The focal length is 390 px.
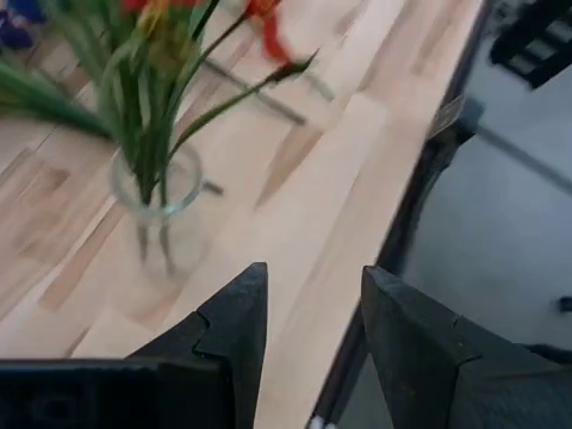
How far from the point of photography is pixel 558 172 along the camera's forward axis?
167.2cm

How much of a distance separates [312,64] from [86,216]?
27.9cm

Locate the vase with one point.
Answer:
(155, 190)

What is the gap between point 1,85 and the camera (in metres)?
0.31

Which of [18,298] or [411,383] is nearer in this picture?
[411,383]

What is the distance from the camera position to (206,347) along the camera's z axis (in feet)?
0.20

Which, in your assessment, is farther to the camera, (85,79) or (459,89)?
(459,89)

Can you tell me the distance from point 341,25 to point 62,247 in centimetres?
38.0

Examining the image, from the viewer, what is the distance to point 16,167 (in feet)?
1.04

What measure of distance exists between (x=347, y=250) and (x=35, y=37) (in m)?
0.35

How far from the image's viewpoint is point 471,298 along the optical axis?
136.1cm

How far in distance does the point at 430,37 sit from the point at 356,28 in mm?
102

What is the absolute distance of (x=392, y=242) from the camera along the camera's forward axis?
378 mm

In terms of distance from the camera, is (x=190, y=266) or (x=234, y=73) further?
(x=234, y=73)

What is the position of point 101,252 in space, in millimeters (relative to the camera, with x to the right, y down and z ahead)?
(-150, 31, 312)

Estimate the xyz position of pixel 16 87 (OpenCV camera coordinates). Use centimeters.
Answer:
(-22.1, -10.4, 31.3)

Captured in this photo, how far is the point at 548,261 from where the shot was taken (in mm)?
1496

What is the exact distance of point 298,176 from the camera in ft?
1.24
